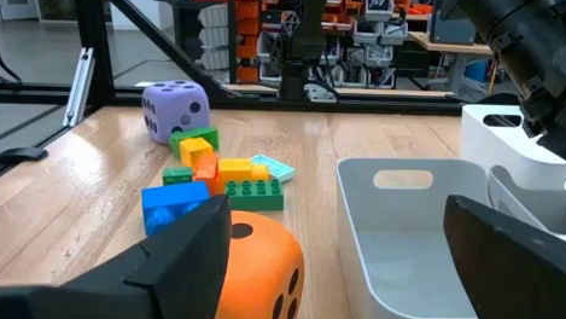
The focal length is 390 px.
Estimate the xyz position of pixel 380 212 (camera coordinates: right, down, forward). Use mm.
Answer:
(96, 51, 378)

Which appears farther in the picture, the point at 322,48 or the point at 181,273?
the point at 322,48

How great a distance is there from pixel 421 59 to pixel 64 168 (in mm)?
3292

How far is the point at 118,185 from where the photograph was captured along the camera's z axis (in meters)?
0.471

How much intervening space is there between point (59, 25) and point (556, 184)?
615.9cm

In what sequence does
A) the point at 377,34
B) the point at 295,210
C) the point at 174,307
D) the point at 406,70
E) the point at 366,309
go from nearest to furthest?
the point at 174,307 < the point at 366,309 < the point at 295,210 < the point at 377,34 < the point at 406,70

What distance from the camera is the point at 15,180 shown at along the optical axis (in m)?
0.476

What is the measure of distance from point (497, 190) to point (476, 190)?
1.11 inches

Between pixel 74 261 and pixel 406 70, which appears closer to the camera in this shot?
pixel 74 261

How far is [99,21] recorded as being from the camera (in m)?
0.678

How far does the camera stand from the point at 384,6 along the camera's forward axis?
2159 millimetres

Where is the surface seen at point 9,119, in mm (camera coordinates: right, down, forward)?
(-2171, -324, 3180)

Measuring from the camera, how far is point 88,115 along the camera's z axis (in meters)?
0.705

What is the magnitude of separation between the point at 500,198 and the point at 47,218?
43.1 cm

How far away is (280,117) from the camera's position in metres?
0.694

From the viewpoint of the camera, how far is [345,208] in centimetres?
28.6

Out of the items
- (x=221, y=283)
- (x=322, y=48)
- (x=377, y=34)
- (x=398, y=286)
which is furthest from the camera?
(x=377, y=34)

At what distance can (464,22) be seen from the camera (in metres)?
2.211

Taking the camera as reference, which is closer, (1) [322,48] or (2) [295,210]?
(2) [295,210]

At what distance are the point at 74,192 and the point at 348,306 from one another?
1.087 feet

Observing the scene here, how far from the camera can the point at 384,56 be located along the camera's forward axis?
2272 mm

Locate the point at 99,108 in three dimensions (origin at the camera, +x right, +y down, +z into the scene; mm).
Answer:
(-335, -95, 727)

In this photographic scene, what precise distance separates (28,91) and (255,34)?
6.904 ft
